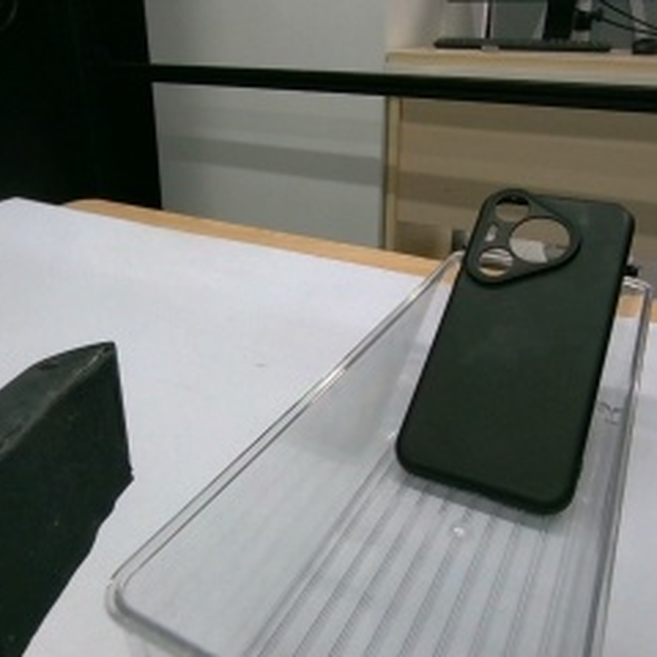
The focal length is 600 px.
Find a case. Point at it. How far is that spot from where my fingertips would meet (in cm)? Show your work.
Where the fingertips would meet: pixel (387, 362), depth ≈ 11.2 cm
Case: pixel (518, 357), depth ≈ 27.1 cm
Forward = object depth - fingertip depth = 27.1 - 11.2 = 15.9 cm
Right of the fingertips ≈ 7.2 cm
Down from the fingertips ≈ 0.7 cm
Total distance = √(forward² + right² + down²) = √(15.9² + 7.2² + 0.7²) = 17.5 cm
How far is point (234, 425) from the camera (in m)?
0.304
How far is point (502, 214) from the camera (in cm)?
31.7
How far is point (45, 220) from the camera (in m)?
0.610
